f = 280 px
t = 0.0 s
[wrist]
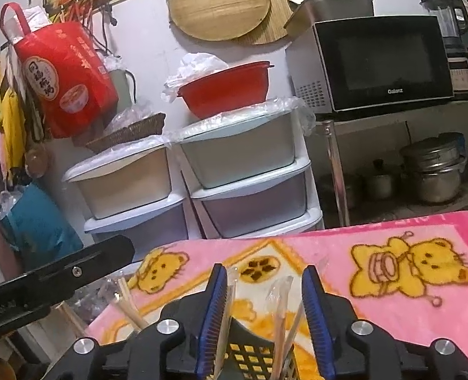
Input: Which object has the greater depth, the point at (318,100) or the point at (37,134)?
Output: The point at (37,134).
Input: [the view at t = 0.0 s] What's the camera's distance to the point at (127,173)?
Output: 752 millimetres.
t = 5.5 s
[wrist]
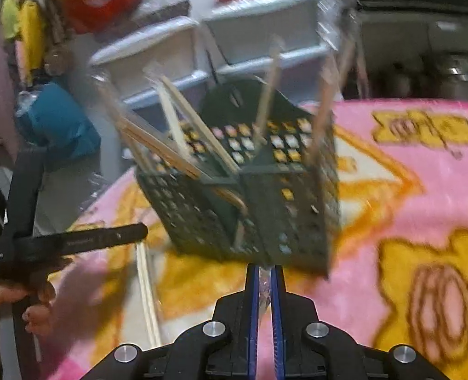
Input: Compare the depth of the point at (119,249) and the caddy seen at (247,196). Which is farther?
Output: The point at (119,249).
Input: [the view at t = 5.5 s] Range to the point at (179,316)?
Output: 237 millimetres.
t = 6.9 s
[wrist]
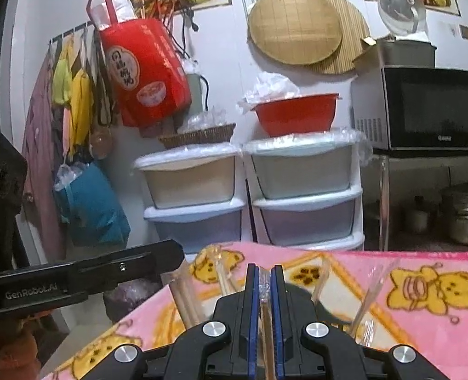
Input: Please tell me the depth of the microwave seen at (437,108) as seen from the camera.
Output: 664 millimetres.
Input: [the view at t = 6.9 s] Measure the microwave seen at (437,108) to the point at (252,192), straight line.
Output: 643 millimetres.
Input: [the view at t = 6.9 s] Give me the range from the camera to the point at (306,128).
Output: 826 millimetres.
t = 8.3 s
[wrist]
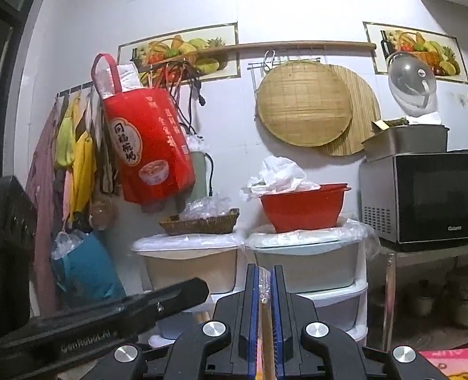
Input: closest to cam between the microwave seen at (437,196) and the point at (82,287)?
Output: The microwave seen at (437,196).
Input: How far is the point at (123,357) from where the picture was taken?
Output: 63 millimetres.
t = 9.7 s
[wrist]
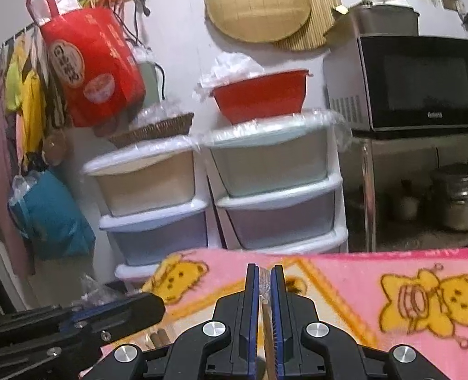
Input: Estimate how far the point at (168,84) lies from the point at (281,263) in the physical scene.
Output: 756 millimetres.
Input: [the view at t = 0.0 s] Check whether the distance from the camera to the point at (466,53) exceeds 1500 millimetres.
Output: No.
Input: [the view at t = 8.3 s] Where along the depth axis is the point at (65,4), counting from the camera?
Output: 1293 millimetres.
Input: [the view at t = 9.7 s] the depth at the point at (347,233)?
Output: 749 millimetres.
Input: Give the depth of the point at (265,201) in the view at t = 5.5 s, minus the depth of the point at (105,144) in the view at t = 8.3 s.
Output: -941 millimetres.
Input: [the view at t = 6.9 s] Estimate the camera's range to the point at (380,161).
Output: 737 millimetres.
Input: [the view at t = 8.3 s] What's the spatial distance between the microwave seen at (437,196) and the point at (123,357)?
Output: 853 millimetres.
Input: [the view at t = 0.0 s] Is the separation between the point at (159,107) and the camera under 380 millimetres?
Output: No.
